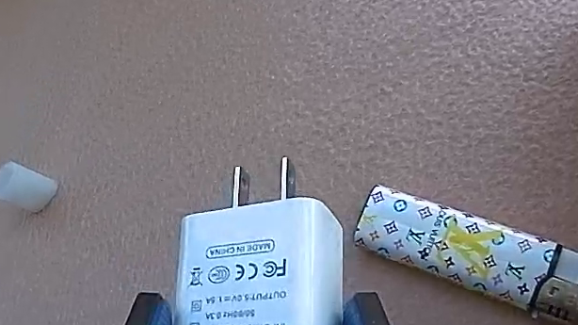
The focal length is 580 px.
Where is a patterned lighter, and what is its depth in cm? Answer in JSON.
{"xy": [474, 254], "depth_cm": 17.5}
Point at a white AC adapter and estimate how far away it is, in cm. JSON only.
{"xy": [259, 316], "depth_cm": 11.5}
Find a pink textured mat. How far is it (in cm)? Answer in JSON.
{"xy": [251, 34], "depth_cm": 26.3}
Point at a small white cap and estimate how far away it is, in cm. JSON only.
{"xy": [24, 185], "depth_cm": 26.9}
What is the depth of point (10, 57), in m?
0.35
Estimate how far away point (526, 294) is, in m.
0.16
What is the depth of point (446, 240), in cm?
18.0
